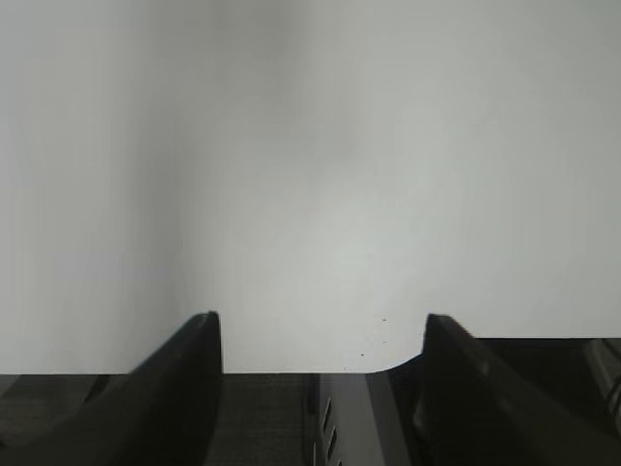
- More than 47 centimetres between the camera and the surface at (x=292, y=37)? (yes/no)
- No
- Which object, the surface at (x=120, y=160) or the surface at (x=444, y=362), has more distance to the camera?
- The surface at (x=120, y=160)
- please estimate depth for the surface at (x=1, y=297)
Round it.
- Roughly 30 centimetres
